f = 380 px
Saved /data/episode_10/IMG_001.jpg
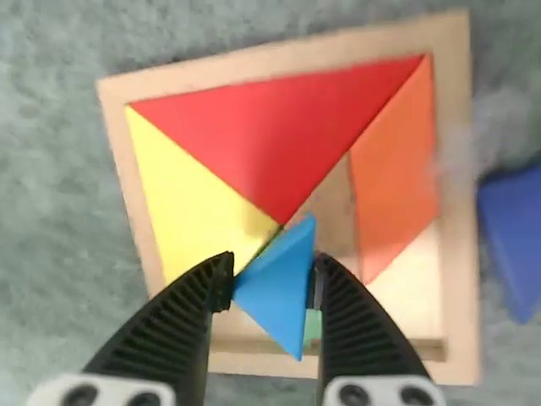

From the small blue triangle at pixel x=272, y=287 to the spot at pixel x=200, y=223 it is 4 cm.
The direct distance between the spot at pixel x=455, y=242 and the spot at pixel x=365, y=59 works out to 6 cm.
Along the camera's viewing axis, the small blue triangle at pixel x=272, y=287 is 12 cm out.
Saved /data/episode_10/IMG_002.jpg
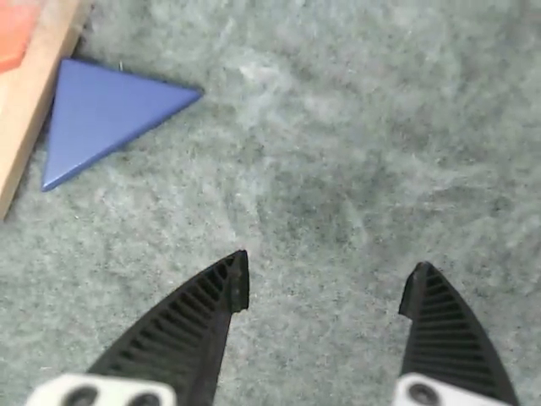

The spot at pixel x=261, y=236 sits 15 cm from the camera.
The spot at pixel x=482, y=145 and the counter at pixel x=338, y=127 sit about 6 cm from each other.
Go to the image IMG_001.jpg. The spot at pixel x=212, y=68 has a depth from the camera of 13 cm.
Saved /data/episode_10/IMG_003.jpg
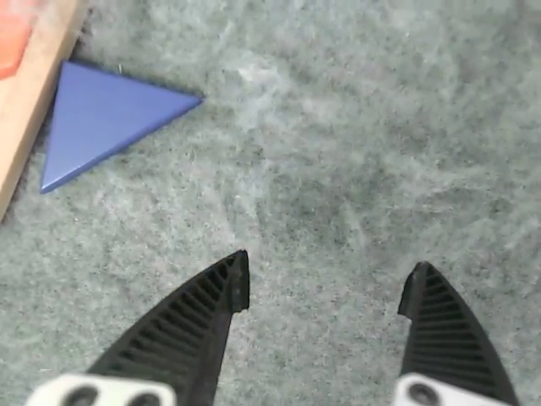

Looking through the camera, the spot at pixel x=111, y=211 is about 15 cm away.
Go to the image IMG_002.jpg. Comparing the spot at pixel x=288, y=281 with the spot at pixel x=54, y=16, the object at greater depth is the spot at pixel x=288, y=281.
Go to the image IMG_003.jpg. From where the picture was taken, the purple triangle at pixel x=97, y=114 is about 13 cm away.
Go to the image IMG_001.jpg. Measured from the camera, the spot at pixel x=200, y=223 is 15 cm away.
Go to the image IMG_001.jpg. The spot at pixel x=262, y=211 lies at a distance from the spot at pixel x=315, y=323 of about 5 cm.
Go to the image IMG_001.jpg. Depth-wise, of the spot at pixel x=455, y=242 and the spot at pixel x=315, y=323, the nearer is the spot at pixel x=455, y=242.
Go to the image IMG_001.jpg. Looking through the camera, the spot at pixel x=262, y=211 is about 14 cm away.
